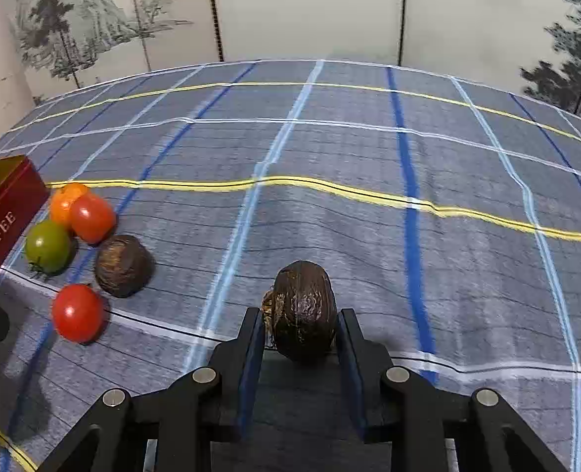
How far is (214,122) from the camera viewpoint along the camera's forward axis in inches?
11.32

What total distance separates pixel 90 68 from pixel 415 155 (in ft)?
4.91

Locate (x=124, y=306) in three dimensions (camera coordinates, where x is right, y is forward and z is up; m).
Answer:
(-0.094, 0.150, -0.039)

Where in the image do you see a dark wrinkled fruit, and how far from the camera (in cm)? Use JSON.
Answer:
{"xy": [303, 312], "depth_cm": 10.2}

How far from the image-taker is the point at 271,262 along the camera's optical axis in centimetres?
16.4

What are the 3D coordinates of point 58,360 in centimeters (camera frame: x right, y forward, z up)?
(-13.3, 12.5, -7.0)

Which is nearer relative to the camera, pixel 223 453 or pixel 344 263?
pixel 223 453

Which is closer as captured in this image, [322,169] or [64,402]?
[64,402]

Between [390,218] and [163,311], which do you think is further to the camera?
[390,218]

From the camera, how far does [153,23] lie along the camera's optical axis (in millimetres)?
816

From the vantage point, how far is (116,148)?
10.96 inches

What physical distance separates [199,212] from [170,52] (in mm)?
993

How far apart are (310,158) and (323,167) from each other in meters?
0.02

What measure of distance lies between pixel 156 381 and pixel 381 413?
106mm

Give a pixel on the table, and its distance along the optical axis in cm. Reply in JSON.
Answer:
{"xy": [449, 249], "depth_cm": 16.0}

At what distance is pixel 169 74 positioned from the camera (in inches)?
17.75

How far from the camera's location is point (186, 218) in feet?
0.63

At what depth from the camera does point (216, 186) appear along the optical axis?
21.4 centimetres

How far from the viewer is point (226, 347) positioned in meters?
0.09
